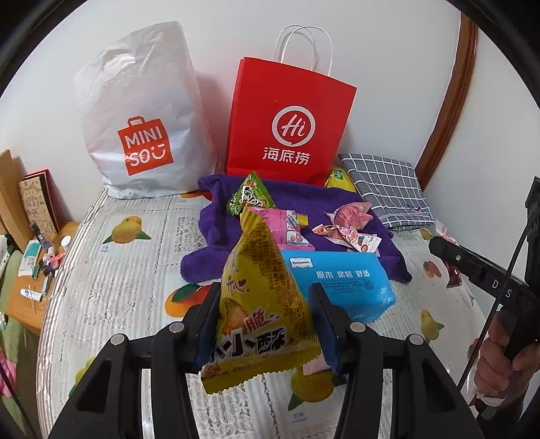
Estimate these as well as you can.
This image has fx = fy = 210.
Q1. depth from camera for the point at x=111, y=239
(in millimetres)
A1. 266 millimetres

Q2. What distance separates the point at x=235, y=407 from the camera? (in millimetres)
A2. 152 millimetres

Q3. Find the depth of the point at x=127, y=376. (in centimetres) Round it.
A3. 5 centimetres

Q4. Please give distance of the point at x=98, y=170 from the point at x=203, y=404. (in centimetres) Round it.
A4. 58 centimetres

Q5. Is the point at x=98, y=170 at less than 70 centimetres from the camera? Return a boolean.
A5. true

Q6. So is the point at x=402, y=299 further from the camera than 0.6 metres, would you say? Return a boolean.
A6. false

